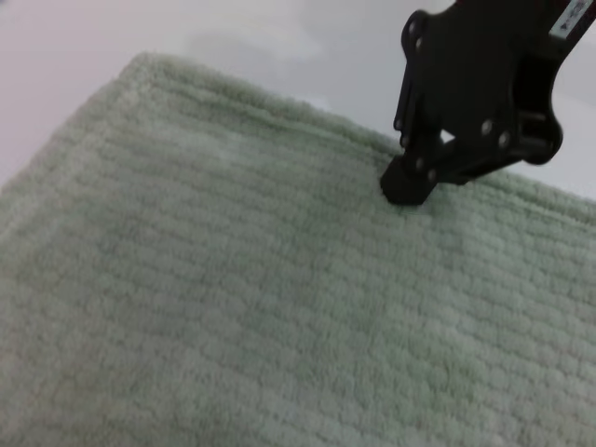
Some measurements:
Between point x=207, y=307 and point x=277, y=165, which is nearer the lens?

I'd say point x=207, y=307.

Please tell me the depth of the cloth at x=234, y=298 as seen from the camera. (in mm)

Roughly 234 mm from the viewpoint.

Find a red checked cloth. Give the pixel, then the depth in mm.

There isn't a red checked cloth in this view.

